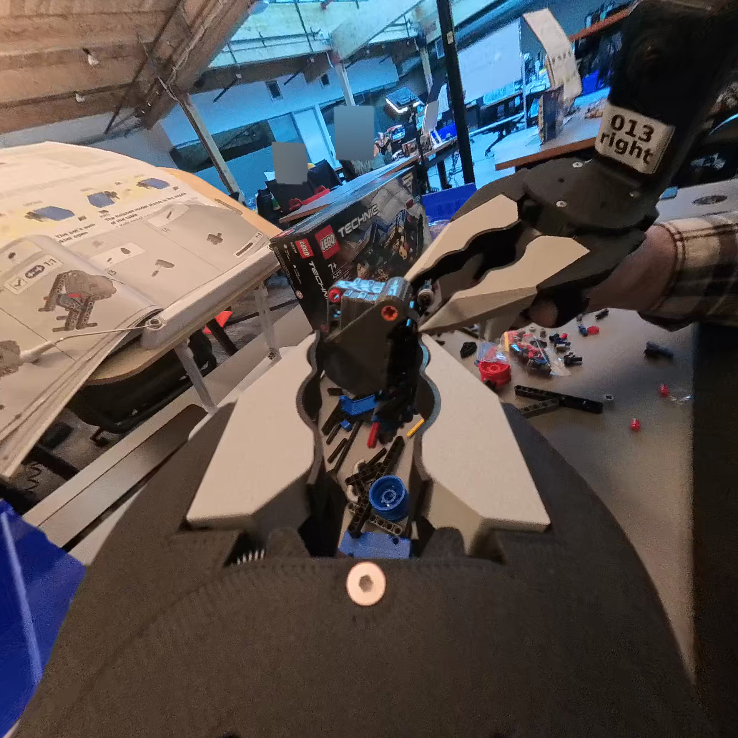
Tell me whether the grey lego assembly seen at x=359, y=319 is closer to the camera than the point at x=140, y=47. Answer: yes
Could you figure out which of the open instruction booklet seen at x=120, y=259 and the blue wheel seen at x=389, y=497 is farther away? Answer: the open instruction booklet
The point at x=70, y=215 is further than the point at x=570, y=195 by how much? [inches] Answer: around 6.2 in
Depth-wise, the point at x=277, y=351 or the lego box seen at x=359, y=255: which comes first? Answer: the lego box seen at x=359, y=255
